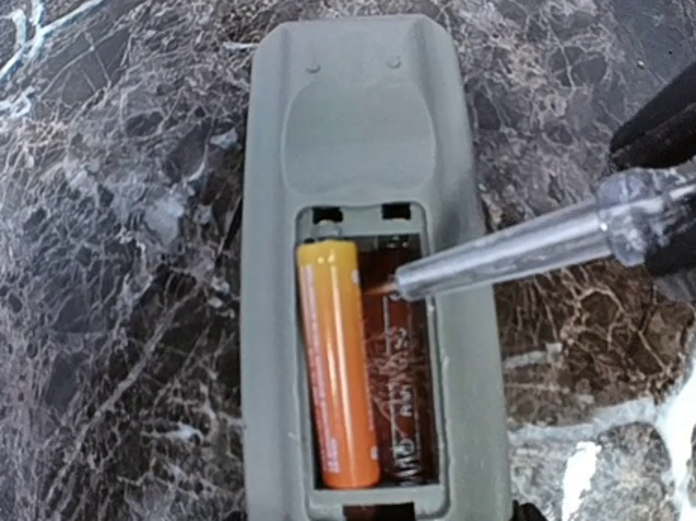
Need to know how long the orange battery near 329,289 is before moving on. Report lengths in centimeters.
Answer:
It measures roughly 4.3 cm.
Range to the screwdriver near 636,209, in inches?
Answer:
Its depth is about 2.3 in.
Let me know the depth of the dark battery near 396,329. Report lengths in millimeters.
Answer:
The depth is 96 mm.
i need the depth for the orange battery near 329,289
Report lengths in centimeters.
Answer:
Estimated at 8.9 cm.
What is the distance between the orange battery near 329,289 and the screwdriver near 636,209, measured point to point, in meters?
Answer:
Estimated: 0.052 m.
